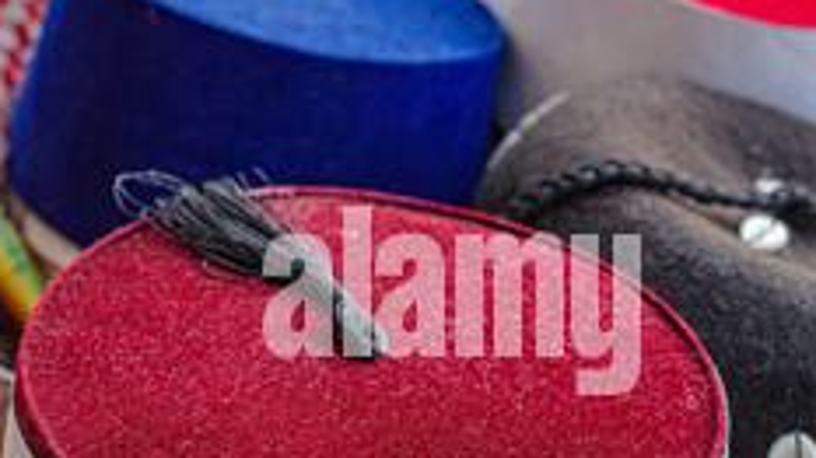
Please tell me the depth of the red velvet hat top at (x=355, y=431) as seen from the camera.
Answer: 752 mm.
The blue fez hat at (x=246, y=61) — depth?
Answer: 945 mm.
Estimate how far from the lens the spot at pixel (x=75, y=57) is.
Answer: 964 mm.
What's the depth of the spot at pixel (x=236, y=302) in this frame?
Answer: 796 mm.
